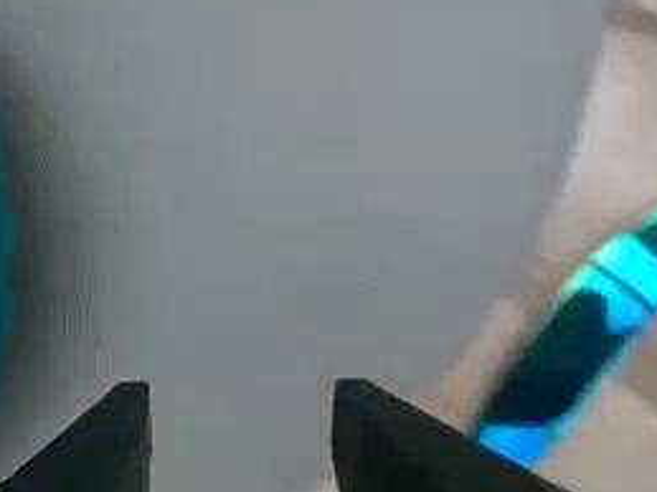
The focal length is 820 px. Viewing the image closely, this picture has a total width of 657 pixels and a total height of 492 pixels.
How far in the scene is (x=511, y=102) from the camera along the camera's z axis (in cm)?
22.3

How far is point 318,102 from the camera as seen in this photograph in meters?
0.225

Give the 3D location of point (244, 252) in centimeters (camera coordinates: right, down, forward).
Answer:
(-2.4, 0.2, 22.6)

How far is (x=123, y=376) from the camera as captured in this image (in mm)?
228

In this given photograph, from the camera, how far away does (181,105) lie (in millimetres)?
228

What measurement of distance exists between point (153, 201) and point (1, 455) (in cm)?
8.9

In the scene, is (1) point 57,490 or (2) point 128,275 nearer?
(1) point 57,490

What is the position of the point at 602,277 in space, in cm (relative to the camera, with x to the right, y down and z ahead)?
(6.5, 0.8, 21.9)

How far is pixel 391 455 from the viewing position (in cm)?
8.6

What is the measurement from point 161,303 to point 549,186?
10.6cm

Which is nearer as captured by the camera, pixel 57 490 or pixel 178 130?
pixel 57 490

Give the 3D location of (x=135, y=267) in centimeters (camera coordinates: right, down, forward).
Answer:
(-5.5, 0.6, 22.8)

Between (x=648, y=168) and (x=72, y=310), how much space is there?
0.508 ft

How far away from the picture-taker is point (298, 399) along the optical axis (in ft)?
0.738

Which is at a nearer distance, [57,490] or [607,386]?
[57,490]

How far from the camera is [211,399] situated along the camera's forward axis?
22.6 centimetres

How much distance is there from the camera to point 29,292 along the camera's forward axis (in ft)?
0.754

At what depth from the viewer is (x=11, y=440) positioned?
23.0cm

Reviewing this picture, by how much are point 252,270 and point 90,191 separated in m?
0.052

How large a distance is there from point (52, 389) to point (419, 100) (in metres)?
0.130
